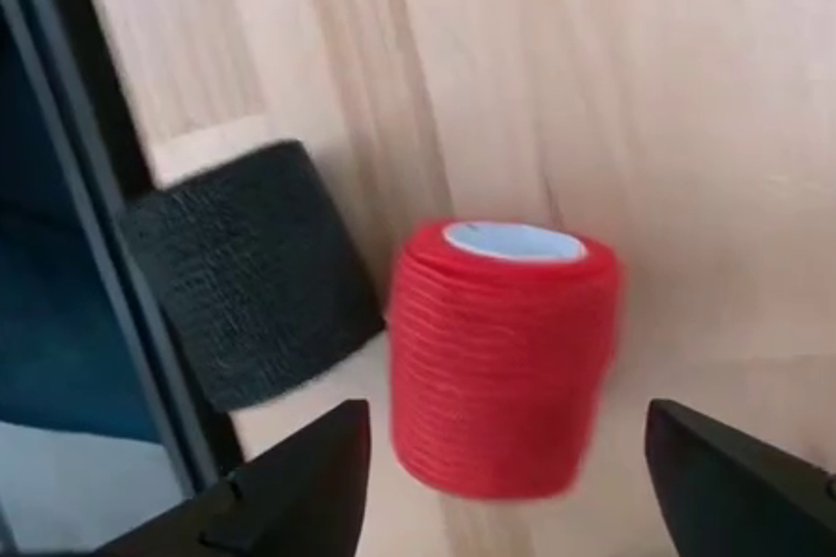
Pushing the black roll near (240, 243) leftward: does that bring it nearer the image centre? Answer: No.
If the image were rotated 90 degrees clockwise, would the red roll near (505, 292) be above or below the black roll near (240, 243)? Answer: Below.
